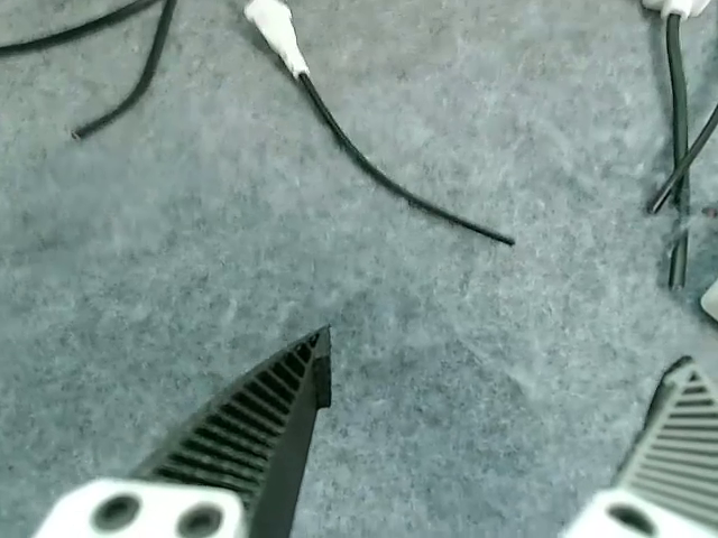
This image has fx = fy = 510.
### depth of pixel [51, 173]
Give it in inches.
9 in.

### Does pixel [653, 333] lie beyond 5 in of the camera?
Yep.

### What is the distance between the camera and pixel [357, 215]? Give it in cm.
21 cm.

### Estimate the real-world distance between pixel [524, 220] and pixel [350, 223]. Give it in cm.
7 cm.

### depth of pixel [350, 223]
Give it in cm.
21 cm.

